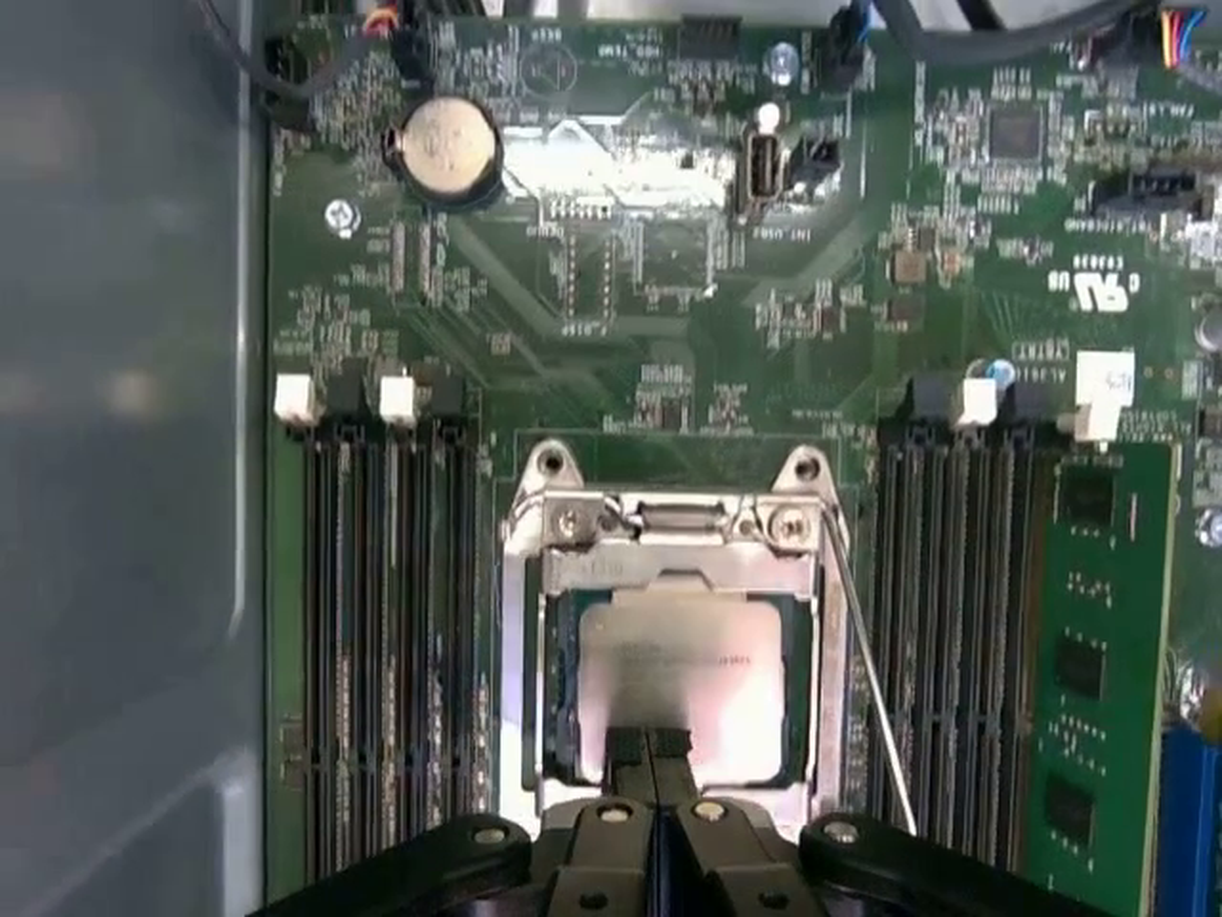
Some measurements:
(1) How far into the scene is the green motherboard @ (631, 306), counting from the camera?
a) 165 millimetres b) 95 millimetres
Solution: a
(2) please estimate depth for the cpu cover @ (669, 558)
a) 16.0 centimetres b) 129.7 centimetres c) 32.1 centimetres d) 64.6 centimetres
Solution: a
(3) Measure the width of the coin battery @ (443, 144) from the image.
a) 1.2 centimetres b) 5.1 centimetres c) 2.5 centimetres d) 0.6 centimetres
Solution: c
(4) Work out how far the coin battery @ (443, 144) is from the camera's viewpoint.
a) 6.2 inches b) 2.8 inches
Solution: a
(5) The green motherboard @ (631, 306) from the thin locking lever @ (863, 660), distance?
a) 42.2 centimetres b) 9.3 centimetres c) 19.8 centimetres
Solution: b
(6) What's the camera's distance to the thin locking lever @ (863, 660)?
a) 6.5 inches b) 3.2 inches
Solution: a
